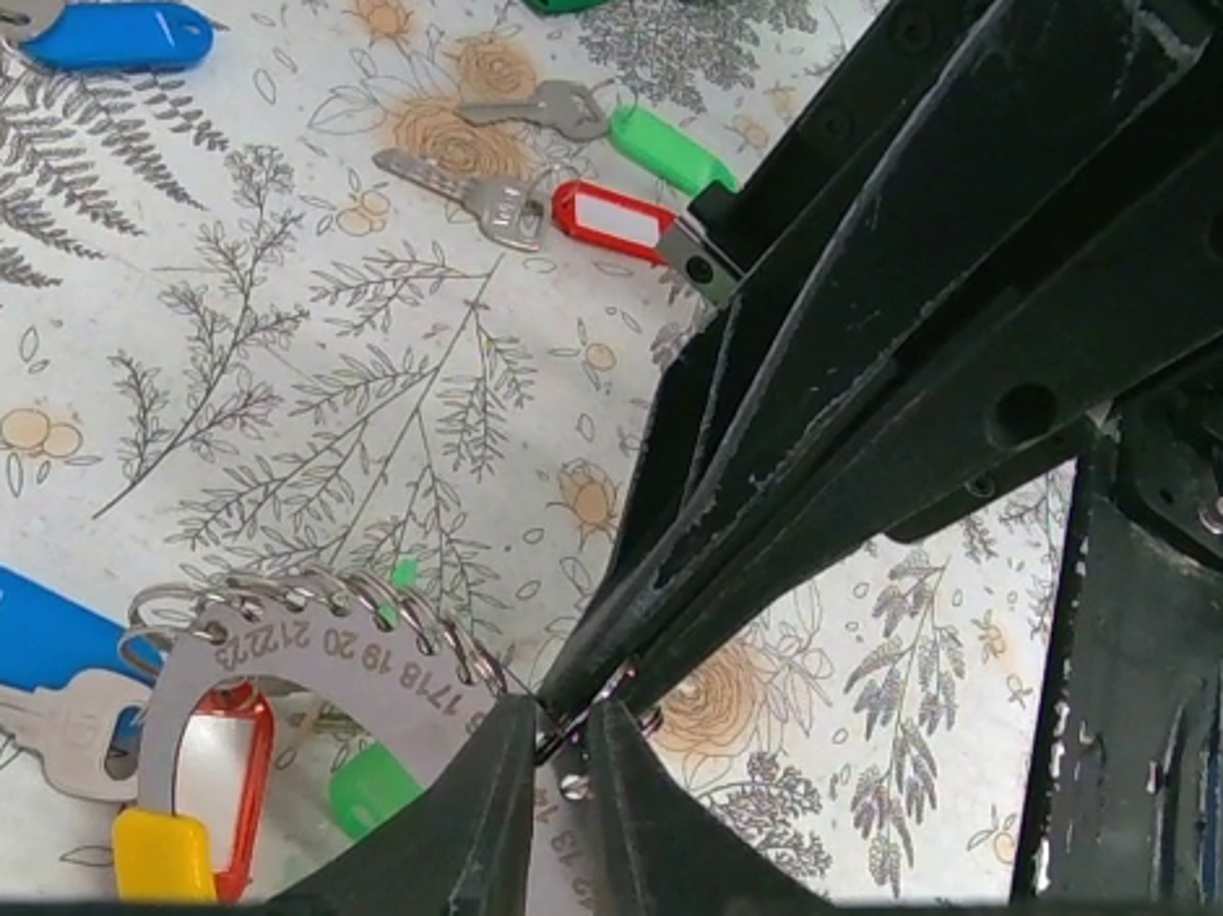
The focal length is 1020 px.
<question>In a list sorted by decreasing x-coordinate, would an object exactly at the image centre come after or before the blue-tagged key located at (162, 35)?</question>
<answer>before</answer>
<question>Suppose the wrist-camera picture is spun 180 degrees. Of the blue-tagged key located at (162, 35) or the red-tagged key located at (602, 217), which ends up closer to the image's bottom?</question>
<answer>the blue-tagged key</answer>
<question>Wedging a spacer between the green tag located at (641, 134) and the blue-tagged key located at (162, 35), should it be placed just right or left of the green tag located at (641, 134) in the image?</question>
<answer>left</answer>
<question>Rotating the picture 90 degrees counterclockwise, which would sit farther left, the red-tagged key located at (602, 217) or the blue-tagged key located at (162, 35)?</question>
<answer>the blue-tagged key</answer>
